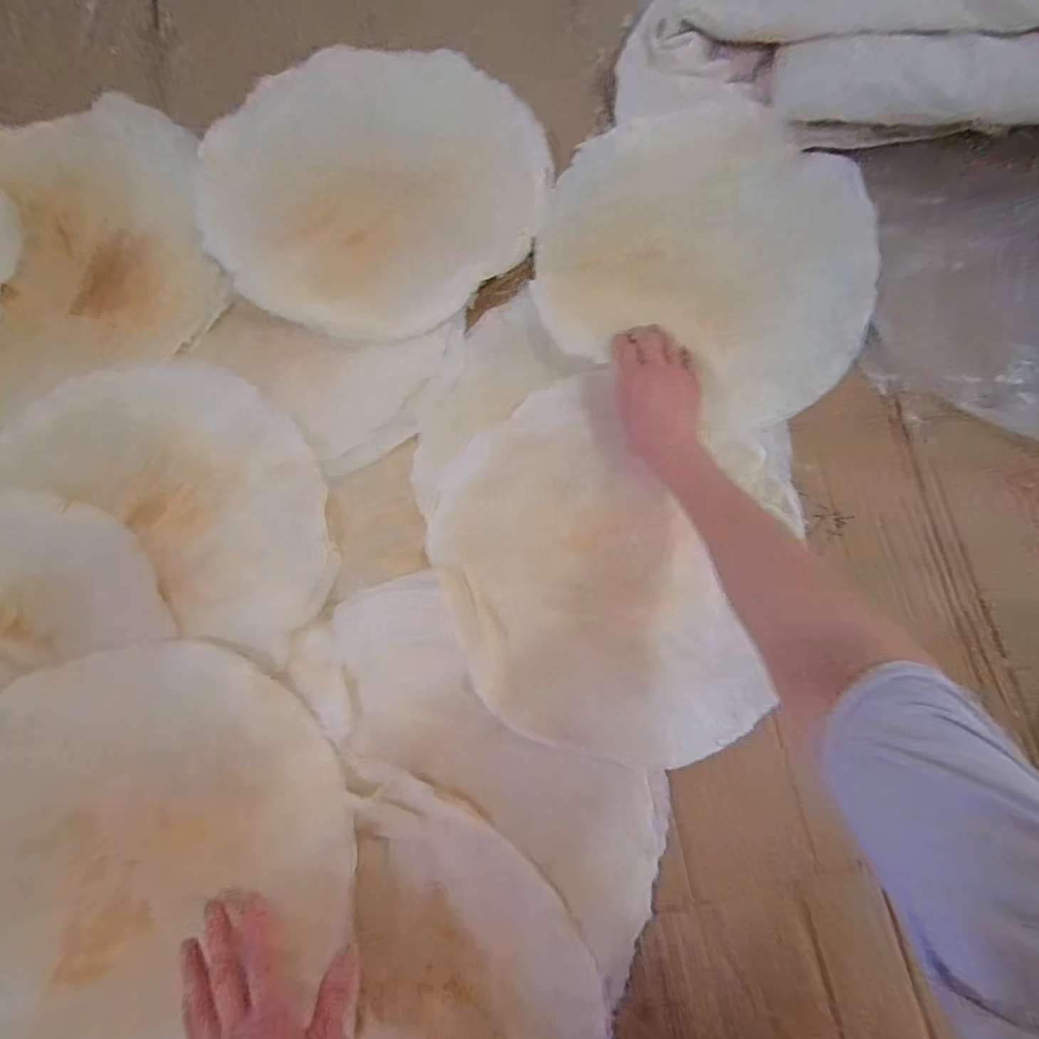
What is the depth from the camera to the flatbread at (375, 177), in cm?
50.2
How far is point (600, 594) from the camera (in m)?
0.457
